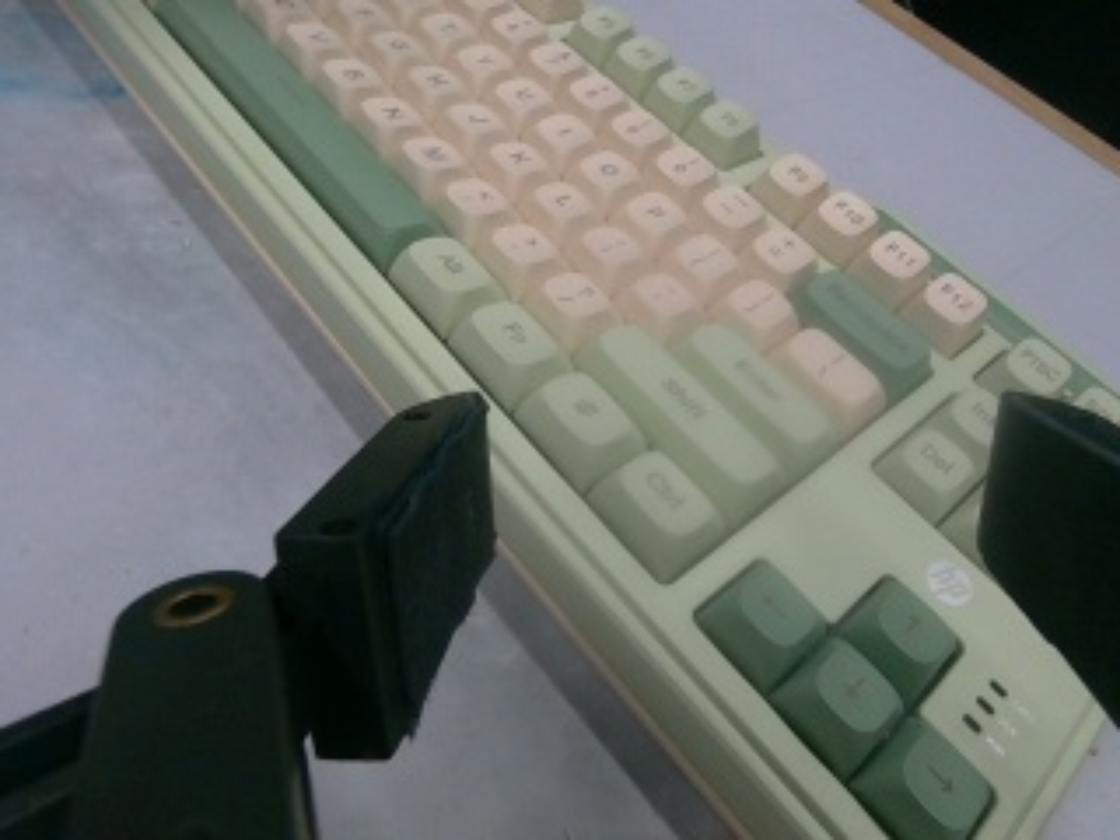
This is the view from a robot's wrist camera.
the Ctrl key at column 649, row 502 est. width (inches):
0.9
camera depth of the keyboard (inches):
7.3
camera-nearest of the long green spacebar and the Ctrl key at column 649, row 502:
Ctrl key
